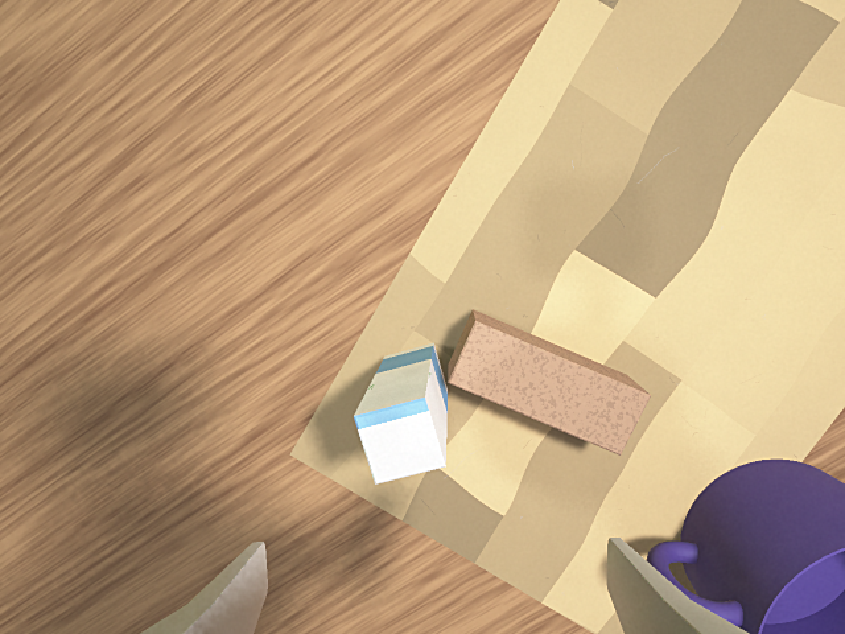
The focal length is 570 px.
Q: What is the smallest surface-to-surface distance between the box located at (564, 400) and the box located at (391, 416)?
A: 0.4 cm
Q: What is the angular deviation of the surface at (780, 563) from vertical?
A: 0°
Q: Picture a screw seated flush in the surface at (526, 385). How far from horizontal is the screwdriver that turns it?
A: 90°
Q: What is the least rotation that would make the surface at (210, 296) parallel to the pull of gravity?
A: 90°
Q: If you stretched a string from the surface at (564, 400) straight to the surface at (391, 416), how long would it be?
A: 9.3 cm
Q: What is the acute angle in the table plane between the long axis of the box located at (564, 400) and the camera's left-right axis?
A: 23°
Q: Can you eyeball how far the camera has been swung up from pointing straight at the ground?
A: 9°
